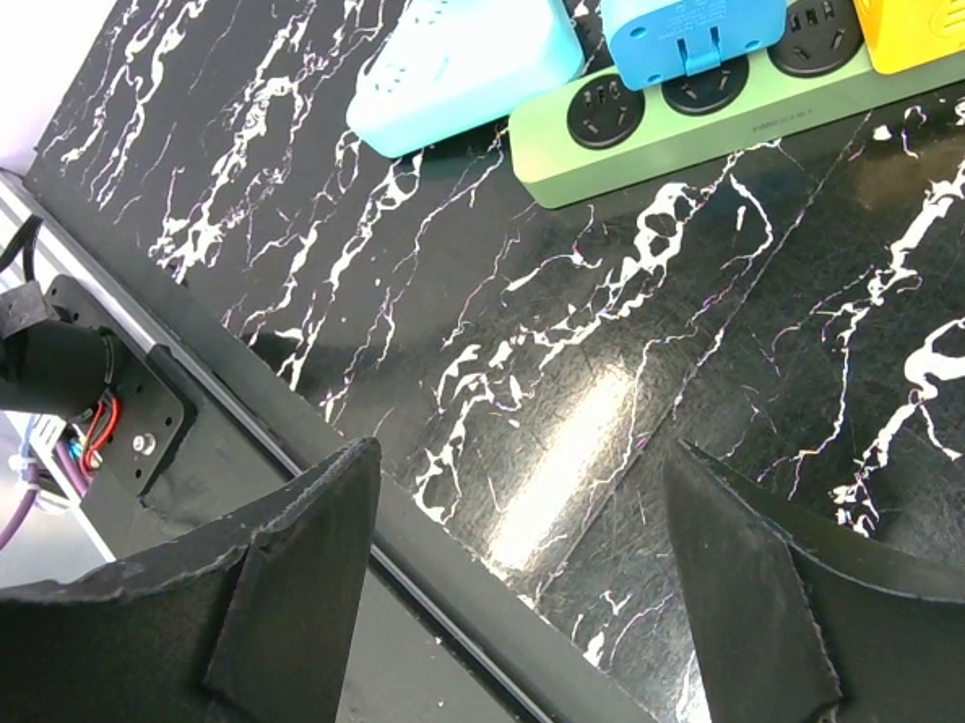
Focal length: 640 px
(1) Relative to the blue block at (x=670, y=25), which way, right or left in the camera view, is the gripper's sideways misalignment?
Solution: left
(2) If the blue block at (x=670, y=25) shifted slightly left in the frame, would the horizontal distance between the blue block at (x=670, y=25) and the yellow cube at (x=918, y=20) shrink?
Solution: no
